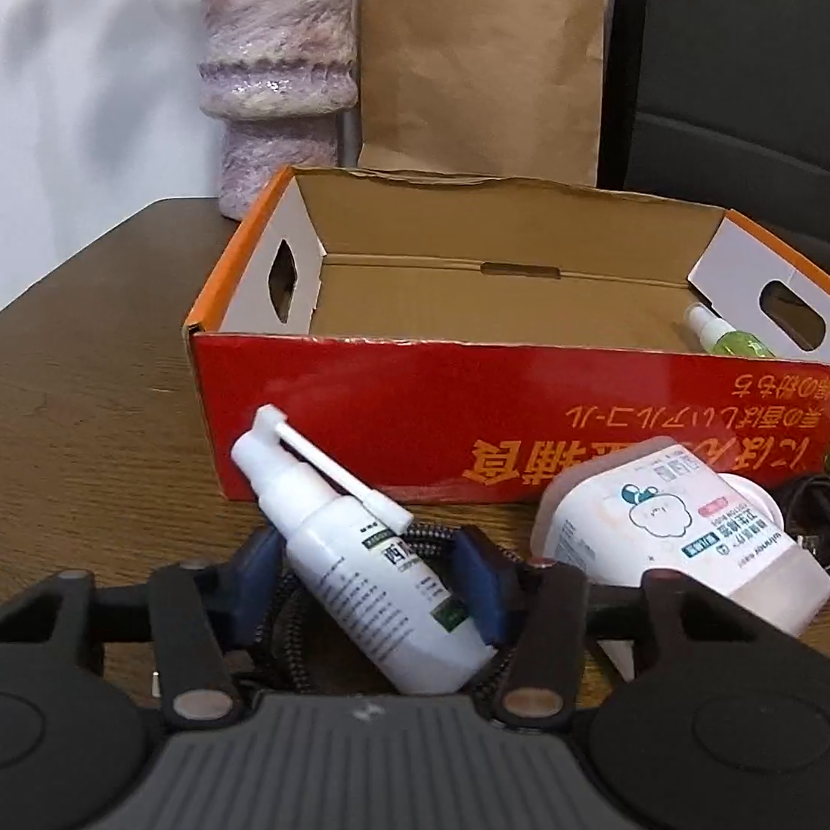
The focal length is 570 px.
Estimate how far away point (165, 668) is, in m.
0.066
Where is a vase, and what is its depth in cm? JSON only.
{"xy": [279, 61], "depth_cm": 35.9}
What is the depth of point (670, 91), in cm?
33.3
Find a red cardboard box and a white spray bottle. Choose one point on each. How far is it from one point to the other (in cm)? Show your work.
Red cardboard box: pixel (350, 290), depth ~ 34.5 cm
White spray bottle: pixel (345, 549), depth ~ 14.1 cm
Difference across the image ~ 10.6 cm
Depth difference = 34.5 - 14.1 = 20.4 cm
Straight-line distance = sqrt(difference across the image**2 + depth difference**2) = sqrt(10.6**2 + 20.4**2) = 23.0 cm
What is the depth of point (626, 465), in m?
0.161
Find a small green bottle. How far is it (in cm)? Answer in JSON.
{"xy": [720, 338], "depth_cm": 27.4}
